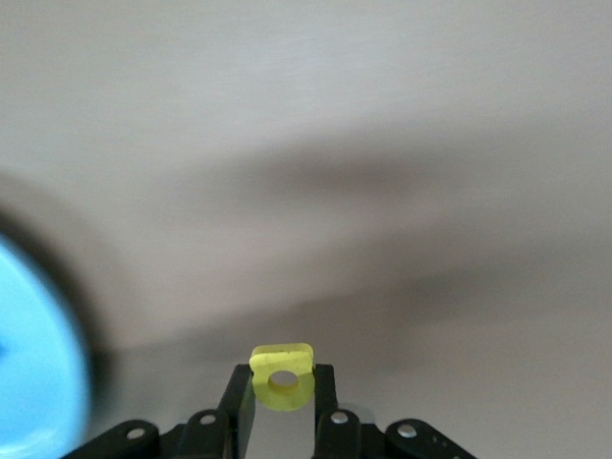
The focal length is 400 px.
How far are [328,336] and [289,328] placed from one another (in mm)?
21

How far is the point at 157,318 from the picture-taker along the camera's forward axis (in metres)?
0.216

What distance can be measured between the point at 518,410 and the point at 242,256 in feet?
0.583

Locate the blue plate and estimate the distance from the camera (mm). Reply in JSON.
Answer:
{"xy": [19, 357], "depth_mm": 219}

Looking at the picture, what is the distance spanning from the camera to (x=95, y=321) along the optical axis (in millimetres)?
218

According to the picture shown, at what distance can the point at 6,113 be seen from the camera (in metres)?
0.191

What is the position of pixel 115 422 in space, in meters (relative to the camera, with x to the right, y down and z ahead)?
(-0.116, 0.118, 0.236)

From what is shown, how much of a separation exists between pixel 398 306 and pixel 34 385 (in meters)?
0.211

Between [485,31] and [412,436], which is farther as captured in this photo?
[485,31]

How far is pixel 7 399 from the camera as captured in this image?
0.748 feet

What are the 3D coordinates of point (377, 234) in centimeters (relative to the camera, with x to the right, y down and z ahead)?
(3.6, 0.3, 19.7)

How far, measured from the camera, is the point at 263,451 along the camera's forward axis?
236mm

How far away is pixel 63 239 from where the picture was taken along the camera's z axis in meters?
0.206

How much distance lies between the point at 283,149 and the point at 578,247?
153mm

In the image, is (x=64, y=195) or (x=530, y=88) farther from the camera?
(x=64, y=195)

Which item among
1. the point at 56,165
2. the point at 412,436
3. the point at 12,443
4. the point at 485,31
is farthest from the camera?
the point at 12,443

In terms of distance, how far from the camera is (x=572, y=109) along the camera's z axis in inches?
6.94

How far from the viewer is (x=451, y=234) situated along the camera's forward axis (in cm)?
19.5
